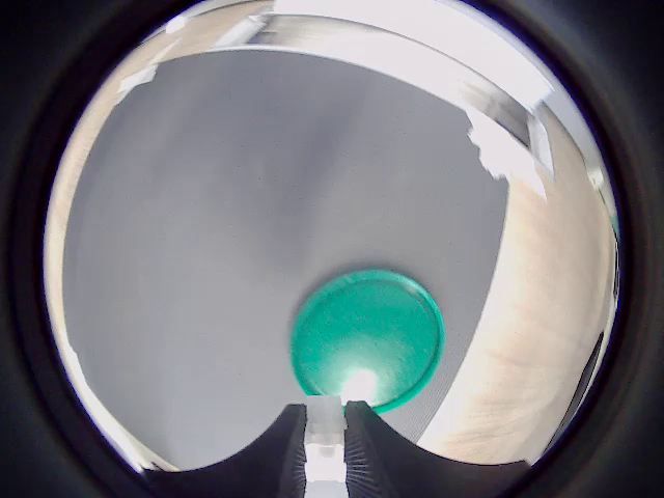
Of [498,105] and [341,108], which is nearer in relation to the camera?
[341,108]

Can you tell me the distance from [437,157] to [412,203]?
0.037 metres

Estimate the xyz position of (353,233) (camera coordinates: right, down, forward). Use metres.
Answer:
(0.009, -0.012, 0.153)

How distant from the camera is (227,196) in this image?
14.9 cm

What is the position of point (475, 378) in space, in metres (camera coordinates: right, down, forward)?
(0.096, 0.082, 0.158)

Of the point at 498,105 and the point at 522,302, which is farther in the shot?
the point at 498,105

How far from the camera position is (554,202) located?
170 mm

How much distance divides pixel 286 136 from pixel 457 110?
0.120m

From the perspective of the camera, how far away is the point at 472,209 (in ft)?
0.525

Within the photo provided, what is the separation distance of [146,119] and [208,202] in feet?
0.364

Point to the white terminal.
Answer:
[325, 424]

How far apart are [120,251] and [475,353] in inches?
9.75

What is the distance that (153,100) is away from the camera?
0.144 m

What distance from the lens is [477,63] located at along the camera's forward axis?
17.6 cm

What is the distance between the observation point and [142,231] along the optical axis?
14.3 centimetres

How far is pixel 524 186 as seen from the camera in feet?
0.544

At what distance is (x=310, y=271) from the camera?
151 mm

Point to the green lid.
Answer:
[366,337]
